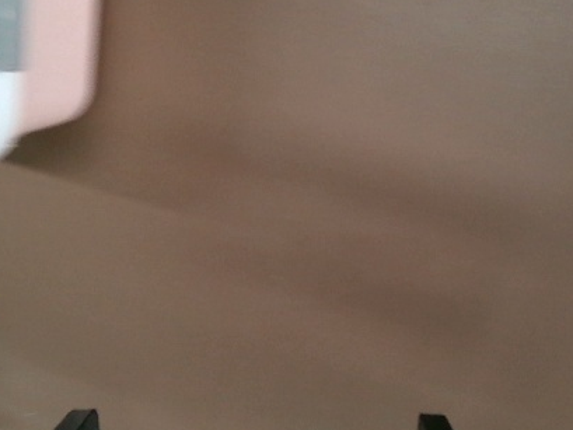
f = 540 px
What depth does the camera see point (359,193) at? The depth is 50.5 cm.
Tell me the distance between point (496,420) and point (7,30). Just about 54.0 cm.
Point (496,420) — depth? It's roughly 51.9 cm from the lens.
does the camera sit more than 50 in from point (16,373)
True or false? False.
